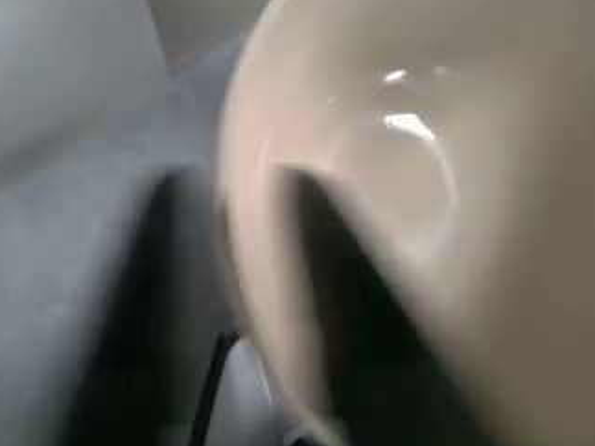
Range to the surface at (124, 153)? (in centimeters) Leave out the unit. 69.9
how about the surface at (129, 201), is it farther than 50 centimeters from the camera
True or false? True.
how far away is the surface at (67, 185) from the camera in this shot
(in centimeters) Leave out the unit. 68.4
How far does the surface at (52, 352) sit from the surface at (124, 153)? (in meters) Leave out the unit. 0.251
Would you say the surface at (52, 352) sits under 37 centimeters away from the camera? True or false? False.
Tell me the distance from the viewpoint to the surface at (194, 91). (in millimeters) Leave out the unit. 709
